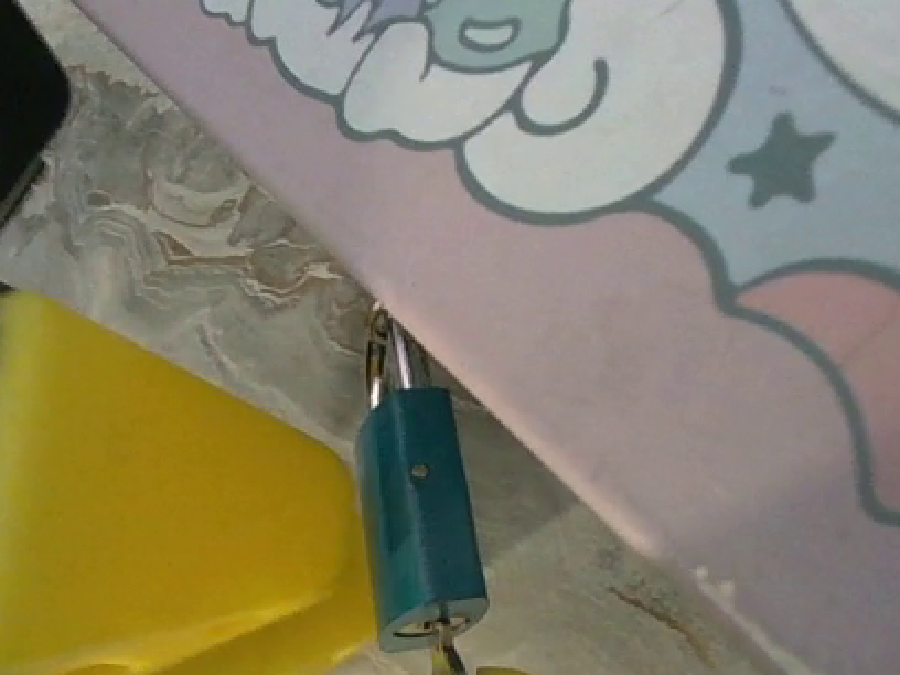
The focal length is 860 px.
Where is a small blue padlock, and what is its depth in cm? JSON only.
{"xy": [422, 548], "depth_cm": 8.8}
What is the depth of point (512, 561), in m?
0.14
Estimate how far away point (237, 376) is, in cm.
19.4
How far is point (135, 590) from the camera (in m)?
0.07
